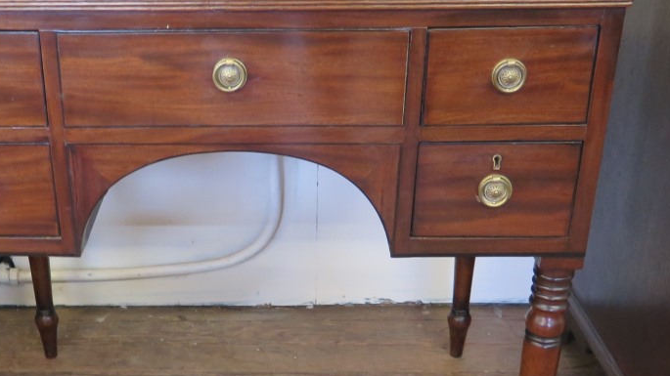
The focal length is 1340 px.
**What's the real length of the drawer front @ [267, 86], longest dimension in m?**
0.41 metres

